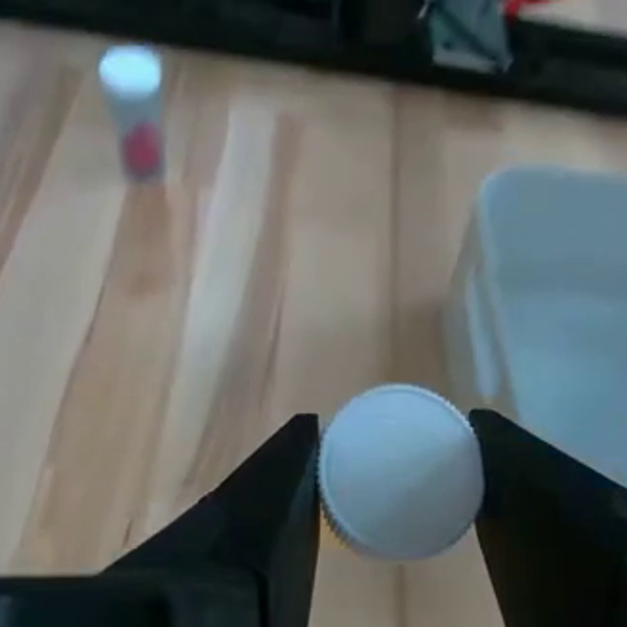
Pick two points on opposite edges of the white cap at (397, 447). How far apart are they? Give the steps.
Actual span ~ 2.7 cm
Edge pixels: (390, 383), (410, 559)
Span in the image = sqrt((410 - 390)**2 + (559 - 383)**2) = 177 px
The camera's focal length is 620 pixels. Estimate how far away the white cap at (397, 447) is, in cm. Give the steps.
Distance = focal length * actual span / span in the image = 620 * 2.7 / 177 = 9.5 cm
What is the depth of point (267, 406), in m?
0.272
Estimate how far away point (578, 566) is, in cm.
6.7
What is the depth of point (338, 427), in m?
0.098
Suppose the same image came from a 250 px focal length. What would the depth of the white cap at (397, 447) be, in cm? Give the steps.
Distance = focal length * actual span / span in the image = 250 * 2.7 / 177 = 3.8 cm
